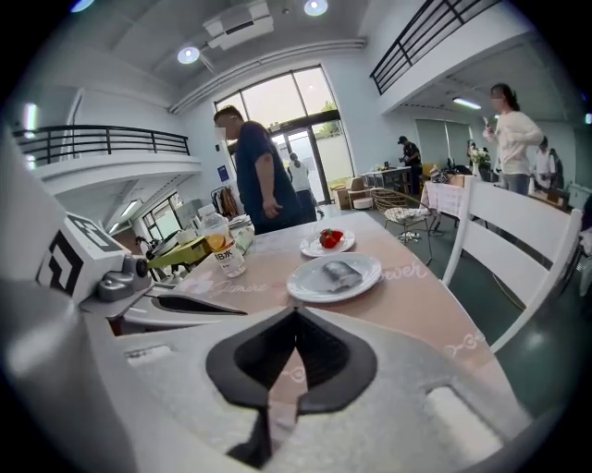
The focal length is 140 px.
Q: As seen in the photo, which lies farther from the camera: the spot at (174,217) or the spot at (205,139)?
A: the spot at (174,217)
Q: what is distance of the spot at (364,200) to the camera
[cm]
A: 279 centimeters
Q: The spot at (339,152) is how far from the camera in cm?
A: 356 centimeters
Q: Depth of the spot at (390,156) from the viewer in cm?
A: 313 centimeters
